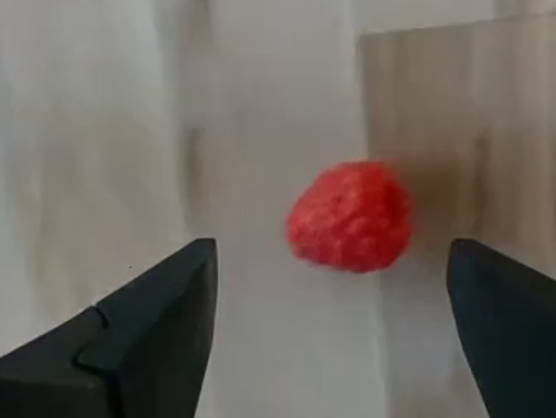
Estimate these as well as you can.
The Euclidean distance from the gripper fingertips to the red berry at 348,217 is 0.4 inches.
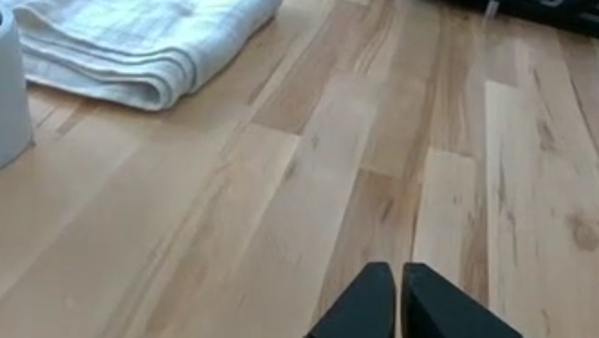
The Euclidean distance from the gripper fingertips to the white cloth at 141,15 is 16.6 inches.
